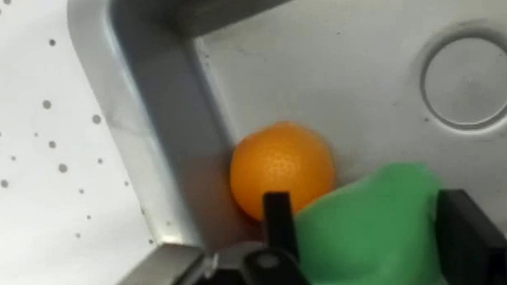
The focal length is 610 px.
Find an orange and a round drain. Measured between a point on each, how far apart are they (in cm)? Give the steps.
Orange: pixel (284, 161), depth ≈ 21.6 cm
Round drain: pixel (471, 78), depth ≈ 23.3 cm
Offset across the image ≈ 7.9 cm
Depth offset = 23.3 - 21.6 = 1.7 cm
Total distance = sqrt(offset across the image^2 + depth offset^2) = sqrt(7.9^2 + 1.7^2) = 8.1 cm
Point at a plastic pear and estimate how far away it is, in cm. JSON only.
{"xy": [381, 269], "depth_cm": 13.8}
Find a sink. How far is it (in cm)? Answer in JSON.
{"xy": [353, 64], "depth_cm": 23.9}
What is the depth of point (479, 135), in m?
0.237
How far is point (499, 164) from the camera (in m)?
0.237
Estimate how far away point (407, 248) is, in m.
0.142
